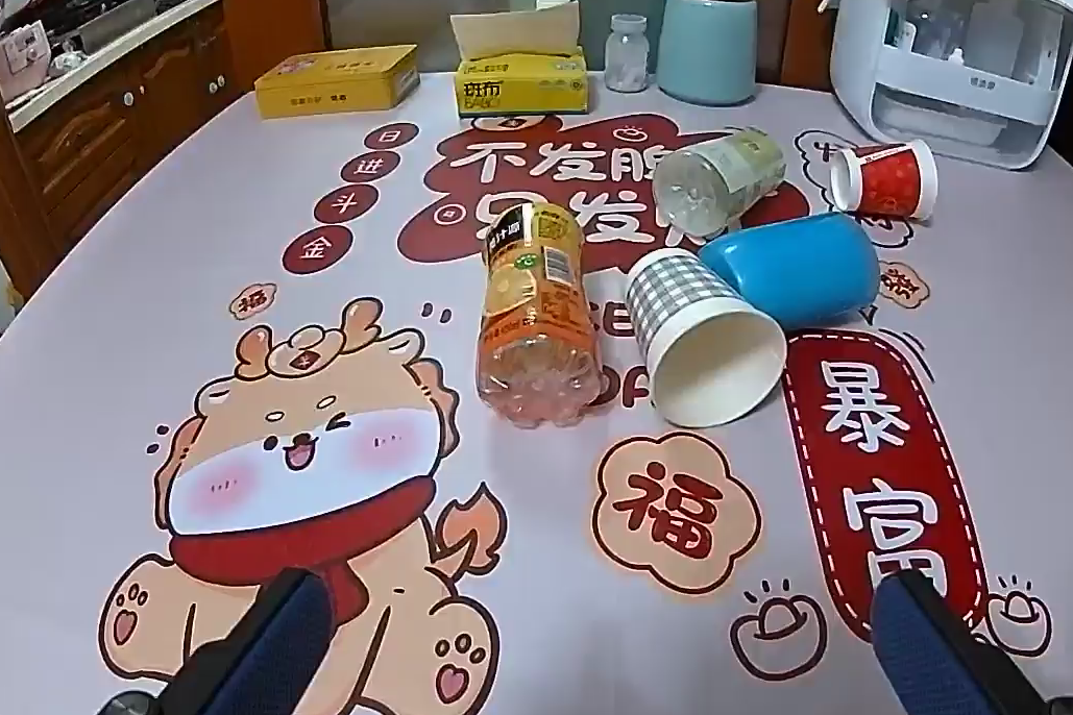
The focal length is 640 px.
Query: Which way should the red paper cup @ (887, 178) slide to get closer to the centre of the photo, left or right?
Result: left
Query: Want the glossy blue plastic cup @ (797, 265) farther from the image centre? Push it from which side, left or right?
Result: left
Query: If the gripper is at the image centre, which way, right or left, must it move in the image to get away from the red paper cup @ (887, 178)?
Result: left
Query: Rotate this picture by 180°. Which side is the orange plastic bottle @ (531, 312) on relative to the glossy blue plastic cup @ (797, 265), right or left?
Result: right
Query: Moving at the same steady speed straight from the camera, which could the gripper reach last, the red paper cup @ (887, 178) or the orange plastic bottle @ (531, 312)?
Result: the red paper cup
